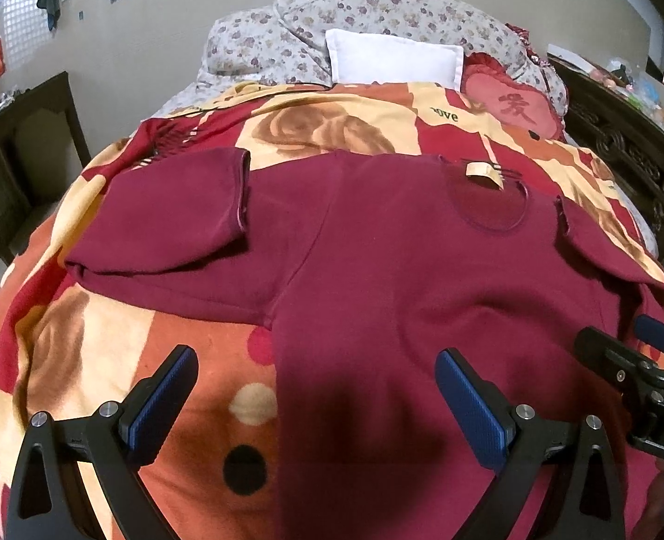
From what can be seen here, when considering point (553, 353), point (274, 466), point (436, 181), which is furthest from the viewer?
point (436, 181)

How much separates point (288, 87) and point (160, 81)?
0.99 m

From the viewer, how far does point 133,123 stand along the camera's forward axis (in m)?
1.07

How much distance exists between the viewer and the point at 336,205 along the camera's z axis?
0.735 ft

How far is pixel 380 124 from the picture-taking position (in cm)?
37.2

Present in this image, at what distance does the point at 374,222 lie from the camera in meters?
0.21

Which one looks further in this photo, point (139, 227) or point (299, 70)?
point (299, 70)

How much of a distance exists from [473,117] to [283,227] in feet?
1.52

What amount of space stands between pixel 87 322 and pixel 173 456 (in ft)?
0.41

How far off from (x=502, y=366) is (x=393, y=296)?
0.10 m

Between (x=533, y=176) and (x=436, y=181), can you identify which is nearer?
(x=436, y=181)

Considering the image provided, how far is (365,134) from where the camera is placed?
35.2 centimetres

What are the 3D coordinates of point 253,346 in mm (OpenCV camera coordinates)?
(-54, 53, 188)

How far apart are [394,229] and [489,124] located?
436mm

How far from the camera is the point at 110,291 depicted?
180mm

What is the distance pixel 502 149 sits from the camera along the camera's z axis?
0.41 meters

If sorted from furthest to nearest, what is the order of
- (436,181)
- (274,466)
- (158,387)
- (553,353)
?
(436,181) → (553,353) → (274,466) → (158,387)

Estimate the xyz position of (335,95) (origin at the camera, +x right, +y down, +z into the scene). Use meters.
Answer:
(0.009, -0.260, 0.372)

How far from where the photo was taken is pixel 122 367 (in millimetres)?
155

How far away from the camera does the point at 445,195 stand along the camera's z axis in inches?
9.59

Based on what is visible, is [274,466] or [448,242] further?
[448,242]

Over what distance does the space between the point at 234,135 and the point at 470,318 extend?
0.34m

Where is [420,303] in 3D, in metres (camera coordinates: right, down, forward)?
(0.062, 0.023, 0.193)
